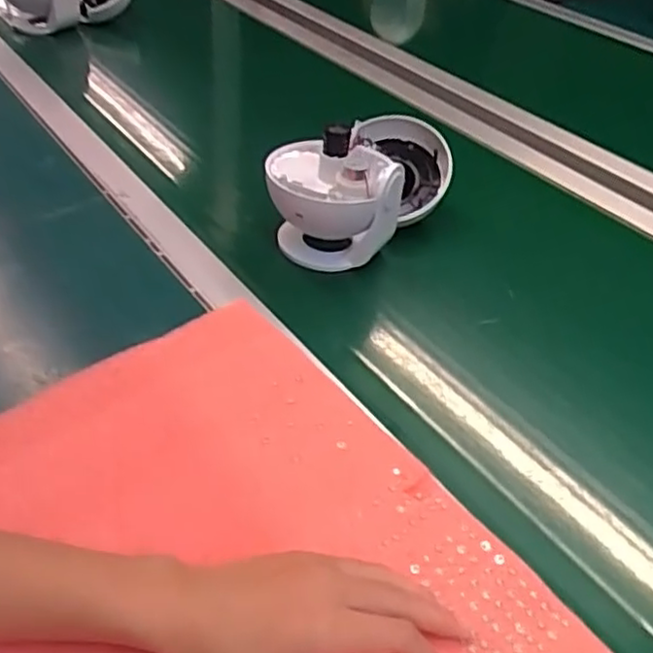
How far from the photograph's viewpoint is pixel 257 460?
0.446 m

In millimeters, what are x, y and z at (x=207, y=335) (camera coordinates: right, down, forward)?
(-91, 7, 523)

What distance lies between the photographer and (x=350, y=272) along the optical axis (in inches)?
24.78

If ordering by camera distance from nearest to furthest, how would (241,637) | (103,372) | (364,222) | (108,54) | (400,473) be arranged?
(241,637) → (400,473) → (103,372) → (364,222) → (108,54)

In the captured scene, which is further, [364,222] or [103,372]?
[364,222]

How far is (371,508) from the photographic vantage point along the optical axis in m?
0.418

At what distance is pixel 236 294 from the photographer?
57.2cm

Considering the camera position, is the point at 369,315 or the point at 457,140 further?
the point at 457,140

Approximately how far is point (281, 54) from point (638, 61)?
2.114ft

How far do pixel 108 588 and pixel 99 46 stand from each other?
0.944 m

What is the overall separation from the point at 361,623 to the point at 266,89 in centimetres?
95.2

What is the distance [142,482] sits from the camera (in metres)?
0.429

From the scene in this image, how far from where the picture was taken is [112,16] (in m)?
1.092

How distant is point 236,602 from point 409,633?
84mm

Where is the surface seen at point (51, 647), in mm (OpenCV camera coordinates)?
(-138, 161, 335)

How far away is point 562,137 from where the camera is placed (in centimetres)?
87.3

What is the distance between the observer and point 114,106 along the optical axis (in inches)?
44.14

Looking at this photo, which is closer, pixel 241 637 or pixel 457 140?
pixel 241 637

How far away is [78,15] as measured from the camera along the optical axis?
40.65 inches

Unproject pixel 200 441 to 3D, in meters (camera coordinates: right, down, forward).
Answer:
(-0.085, 0.078, 0.457)

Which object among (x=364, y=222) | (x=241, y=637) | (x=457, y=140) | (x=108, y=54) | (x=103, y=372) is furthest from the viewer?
(x=108, y=54)

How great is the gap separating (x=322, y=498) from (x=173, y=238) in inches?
12.37

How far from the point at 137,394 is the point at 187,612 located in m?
0.193
